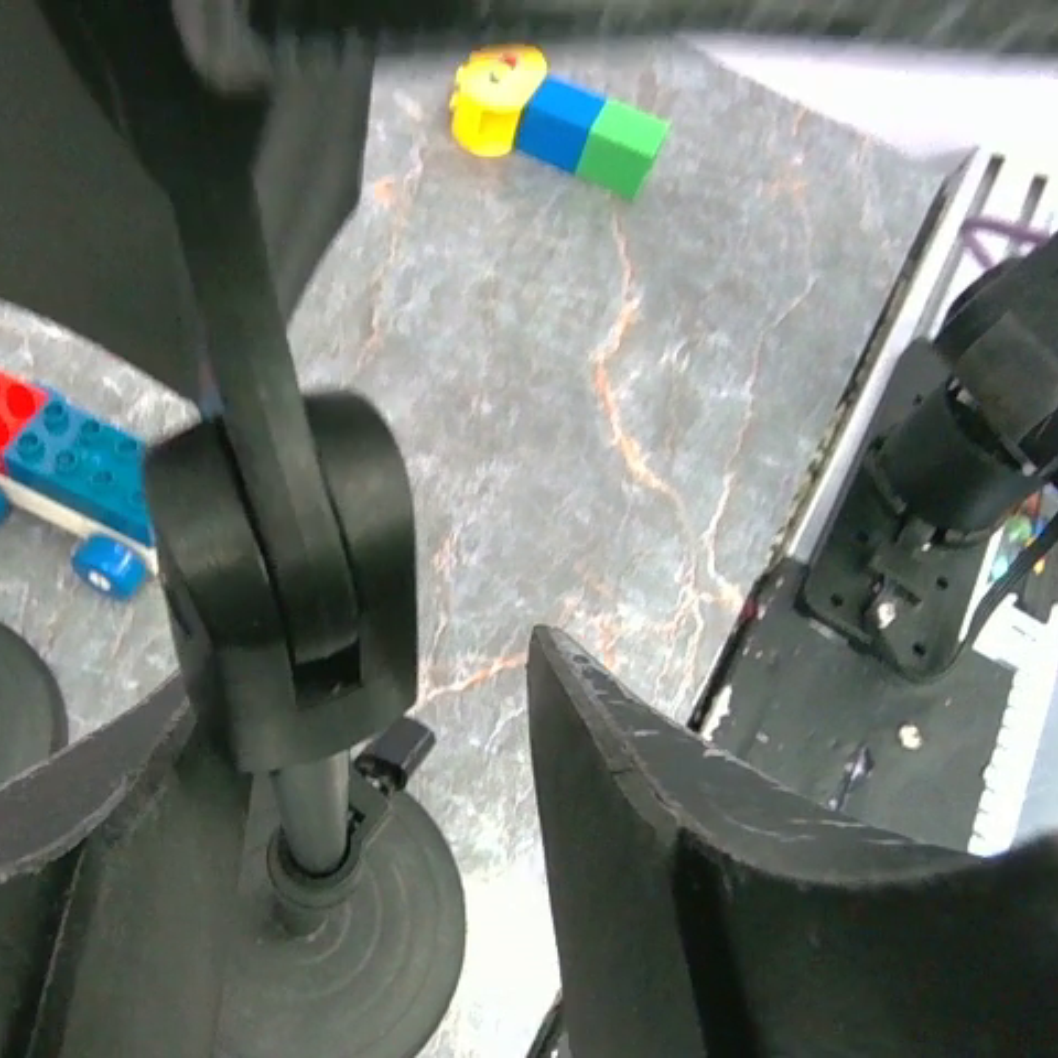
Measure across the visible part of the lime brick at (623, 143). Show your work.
Actual size ≈ 4.4 cm
Opposite edges: (605, 187), (638, 110)
Apparent size = √((638 - 605)² + (187 - 110)²) = 84 px
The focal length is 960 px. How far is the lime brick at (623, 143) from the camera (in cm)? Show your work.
Depth = focal length · actual size / apparent size = 960 · 4.4 / 84 = 50.3 cm
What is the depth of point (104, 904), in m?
0.07
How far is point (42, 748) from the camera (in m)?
0.33
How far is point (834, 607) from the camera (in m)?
0.42
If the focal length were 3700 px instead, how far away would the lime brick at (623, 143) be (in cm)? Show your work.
Depth = focal length · actual size / apparent size = 3700 · 4.4 / 84 = 193.8 cm
